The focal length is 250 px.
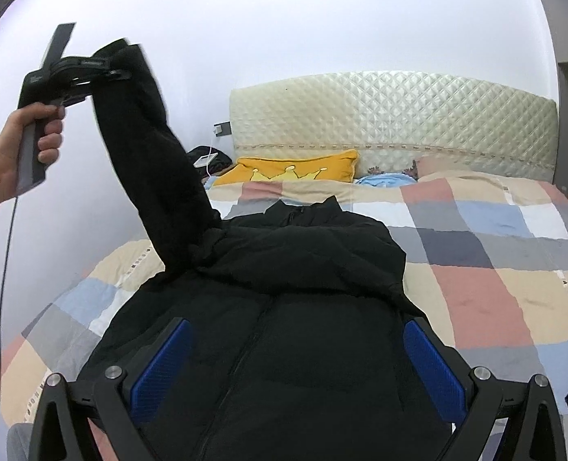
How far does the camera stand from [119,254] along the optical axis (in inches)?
29.88

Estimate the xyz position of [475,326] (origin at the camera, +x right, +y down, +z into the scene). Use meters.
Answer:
(0.336, 0.164, 0.321)

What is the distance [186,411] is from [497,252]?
74.1cm

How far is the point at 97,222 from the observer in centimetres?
108.3

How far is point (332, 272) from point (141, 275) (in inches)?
20.94

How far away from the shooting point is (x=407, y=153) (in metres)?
0.999

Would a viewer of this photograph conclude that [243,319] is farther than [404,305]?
Yes

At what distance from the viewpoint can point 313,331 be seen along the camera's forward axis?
0.340 m

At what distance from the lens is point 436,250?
532 mm

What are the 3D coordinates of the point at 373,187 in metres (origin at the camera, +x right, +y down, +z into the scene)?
(0.332, -0.166, 0.890)

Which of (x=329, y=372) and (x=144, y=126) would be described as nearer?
(x=329, y=372)

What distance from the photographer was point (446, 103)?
32.02 inches

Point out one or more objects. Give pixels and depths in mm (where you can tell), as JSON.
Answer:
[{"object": "headboard", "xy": [389, 113], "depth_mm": 961}, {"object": "bed", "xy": [524, 272]}]

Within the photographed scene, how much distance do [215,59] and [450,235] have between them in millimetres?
1539

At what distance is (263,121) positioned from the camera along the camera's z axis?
1.232 meters

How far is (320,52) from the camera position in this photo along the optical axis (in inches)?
39.82

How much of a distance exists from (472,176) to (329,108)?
701mm

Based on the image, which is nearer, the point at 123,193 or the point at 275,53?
the point at 275,53
